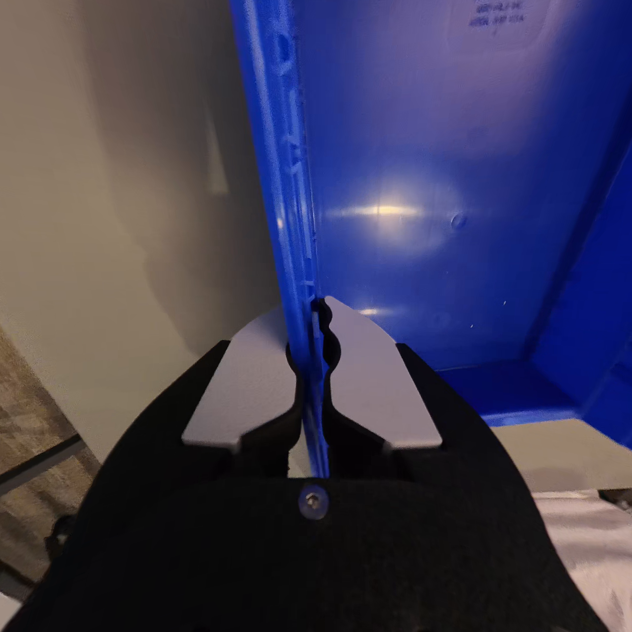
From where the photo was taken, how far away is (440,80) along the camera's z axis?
0.442ft

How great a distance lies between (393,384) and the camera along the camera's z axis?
0.08 meters

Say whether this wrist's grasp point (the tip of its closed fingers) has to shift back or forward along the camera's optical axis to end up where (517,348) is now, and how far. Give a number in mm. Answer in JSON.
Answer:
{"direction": "forward", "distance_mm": 84}

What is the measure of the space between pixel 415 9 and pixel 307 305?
145mm

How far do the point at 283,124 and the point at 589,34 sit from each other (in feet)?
0.58

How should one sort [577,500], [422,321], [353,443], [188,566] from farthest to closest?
[577,500] → [422,321] → [353,443] → [188,566]

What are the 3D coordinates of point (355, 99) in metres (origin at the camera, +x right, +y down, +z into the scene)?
(0.020, -0.111, 0.135)

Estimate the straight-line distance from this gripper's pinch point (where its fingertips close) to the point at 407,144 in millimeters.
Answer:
102

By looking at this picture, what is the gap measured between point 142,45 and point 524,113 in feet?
0.64

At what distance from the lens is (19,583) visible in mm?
1115

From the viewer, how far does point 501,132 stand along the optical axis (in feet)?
0.49

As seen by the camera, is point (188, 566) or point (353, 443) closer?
point (188, 566)

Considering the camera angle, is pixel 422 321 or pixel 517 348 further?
pixel 517 348

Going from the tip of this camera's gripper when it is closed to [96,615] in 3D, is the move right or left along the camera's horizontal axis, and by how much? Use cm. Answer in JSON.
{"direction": "left", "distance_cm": 3.0}

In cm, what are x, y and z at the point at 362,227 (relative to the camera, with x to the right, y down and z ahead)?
(2.9, -5.6, 16.7)

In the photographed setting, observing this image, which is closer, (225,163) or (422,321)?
(225,163)

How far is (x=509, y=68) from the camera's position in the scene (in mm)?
135

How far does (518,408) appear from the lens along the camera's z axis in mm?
203

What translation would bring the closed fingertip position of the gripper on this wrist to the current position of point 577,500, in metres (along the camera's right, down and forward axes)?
(0.388, 0.282, 0.249)

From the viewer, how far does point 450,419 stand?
70 millimetres

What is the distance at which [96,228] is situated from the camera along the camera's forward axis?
0.522 feet

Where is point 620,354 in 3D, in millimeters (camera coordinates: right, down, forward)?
(202, 25, 176)

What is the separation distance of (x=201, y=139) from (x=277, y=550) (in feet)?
0.56

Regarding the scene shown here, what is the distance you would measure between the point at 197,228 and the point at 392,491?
0.546 feet

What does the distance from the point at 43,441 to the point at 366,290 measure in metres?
1.91

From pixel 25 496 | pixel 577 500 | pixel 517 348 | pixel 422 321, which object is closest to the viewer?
pixel 422 321

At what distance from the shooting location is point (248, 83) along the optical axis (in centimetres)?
6.2
